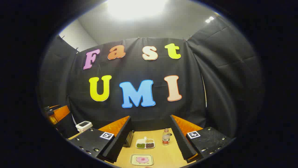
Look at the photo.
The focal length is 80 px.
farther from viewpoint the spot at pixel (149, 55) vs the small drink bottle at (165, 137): The spot at pixel (149, 55).
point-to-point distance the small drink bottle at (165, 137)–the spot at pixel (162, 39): 128 cm.
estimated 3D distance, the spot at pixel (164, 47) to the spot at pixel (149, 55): 27 cm.
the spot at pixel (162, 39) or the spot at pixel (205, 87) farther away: The spot at pixel (162, 39).
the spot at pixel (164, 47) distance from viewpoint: 86 cm.
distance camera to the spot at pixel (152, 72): 78 cm.
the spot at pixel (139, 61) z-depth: 79 cm.
